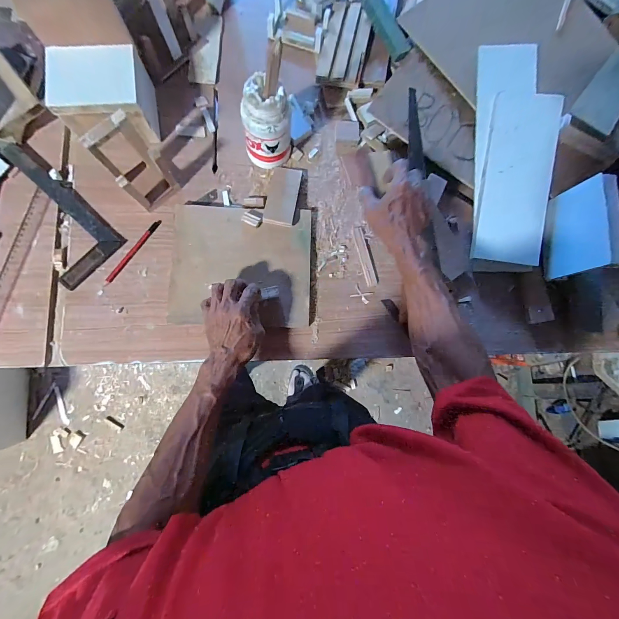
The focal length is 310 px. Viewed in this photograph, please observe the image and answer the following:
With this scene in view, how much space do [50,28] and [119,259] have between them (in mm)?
331

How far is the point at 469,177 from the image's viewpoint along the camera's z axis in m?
0.58

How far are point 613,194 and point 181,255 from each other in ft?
2.28

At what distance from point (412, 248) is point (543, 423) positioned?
1355 mm

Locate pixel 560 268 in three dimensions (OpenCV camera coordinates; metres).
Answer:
(0.447, -0.073, 0.547)

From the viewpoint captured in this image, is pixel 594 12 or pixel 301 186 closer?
pixel 301 186

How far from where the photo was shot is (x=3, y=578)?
3.700 feet

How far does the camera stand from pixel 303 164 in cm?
58.0

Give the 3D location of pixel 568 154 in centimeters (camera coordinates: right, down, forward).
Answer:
(49.7, -29.8, 58.8)

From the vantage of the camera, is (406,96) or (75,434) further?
(75,434)

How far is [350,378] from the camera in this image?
128.0 centimetres

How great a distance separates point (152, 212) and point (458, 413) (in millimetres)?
555

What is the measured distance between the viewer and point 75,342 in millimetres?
504

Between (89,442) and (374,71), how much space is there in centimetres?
149.3

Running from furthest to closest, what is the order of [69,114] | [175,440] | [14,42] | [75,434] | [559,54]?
1. [75,434]
2. [559,54]
3. [14,42]
4. [69,114]
5. [175,440]

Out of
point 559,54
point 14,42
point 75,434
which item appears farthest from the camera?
point 75,434

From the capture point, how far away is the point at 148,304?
52.1 centimetres

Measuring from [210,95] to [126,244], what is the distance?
1.058 ft

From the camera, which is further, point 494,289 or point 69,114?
point 494,289

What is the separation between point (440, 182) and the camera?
1.867 feet

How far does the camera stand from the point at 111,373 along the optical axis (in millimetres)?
1203

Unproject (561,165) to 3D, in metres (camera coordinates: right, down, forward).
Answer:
(0.485, -0.277, 0.591)

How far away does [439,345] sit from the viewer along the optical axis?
14.13 inches
